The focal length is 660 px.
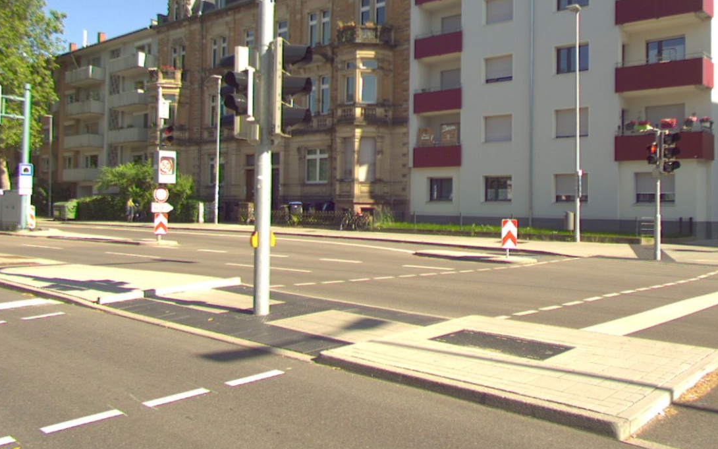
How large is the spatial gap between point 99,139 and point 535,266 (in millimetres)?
47480

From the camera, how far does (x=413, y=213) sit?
33856mm

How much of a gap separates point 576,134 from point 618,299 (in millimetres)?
15587

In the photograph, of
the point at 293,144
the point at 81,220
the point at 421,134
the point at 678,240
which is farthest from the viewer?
the point at 81,220

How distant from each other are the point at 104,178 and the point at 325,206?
18.9 m

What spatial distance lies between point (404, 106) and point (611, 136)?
11.2m

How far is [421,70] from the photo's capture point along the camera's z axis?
33.8m

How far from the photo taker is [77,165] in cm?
5916

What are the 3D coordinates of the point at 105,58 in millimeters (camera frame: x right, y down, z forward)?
(-21281, -13625, 55590)

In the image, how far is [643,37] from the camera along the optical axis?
2670cm

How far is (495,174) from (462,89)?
176 inches

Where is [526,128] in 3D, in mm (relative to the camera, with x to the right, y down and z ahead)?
(7588, -4212, 29128)

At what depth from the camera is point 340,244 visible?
1050 inches

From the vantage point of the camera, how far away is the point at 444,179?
1293 inches

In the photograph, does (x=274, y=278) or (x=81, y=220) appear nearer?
(x=274, y=278)

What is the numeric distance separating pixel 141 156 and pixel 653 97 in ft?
127

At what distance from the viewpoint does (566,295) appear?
408 inches

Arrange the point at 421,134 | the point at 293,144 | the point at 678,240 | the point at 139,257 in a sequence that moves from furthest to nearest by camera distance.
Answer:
the point at 293,144, the point at 421,134, the point at 678,240, the point at 139,257

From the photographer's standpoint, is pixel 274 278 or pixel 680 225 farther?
pixel 680 225

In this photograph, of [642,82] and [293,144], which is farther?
[293,144]

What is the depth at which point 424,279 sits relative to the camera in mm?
12836

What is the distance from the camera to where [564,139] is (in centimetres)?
2787

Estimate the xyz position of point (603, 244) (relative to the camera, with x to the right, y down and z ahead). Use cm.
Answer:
(886, 71, 2355)
